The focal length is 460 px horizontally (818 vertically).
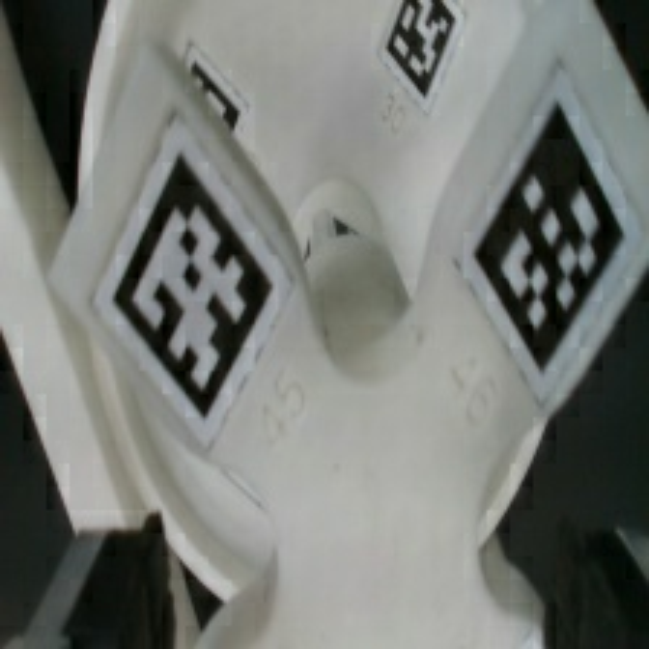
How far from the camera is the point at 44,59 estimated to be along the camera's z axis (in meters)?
0.17

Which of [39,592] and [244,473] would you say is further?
[39,592]

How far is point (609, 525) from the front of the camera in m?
0.24

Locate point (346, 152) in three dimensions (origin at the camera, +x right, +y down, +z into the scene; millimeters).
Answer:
(7, -39, 191)

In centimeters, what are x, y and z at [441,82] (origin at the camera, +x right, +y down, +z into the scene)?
(4.6, -5.4, 18.8)

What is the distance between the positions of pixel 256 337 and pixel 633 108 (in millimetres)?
67

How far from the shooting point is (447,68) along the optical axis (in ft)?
0.61

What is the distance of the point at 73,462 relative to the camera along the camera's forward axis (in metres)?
0.17

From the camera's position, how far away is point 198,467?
209 mm

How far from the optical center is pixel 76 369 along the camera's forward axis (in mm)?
169

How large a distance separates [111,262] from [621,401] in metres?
0.23

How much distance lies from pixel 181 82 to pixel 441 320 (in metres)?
0.05

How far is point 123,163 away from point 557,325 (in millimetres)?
76

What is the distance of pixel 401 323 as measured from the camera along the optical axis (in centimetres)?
8.9

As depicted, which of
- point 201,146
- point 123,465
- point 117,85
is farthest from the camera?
point 123,465

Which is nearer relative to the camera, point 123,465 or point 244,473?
point 244,473

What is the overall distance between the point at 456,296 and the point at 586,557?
0.100ft

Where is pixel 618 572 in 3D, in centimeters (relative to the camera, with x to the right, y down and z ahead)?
(4.4, 2.2, 6.9)

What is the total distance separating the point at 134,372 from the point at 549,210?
0.07 m

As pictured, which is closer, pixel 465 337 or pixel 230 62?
pixel 465 337

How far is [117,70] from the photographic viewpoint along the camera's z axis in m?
0.16

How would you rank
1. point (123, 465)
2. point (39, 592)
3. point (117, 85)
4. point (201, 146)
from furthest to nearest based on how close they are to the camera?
point (39, 592) → point (123, 465) → point (117, 85) → point (201, 146)

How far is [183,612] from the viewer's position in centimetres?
21.5
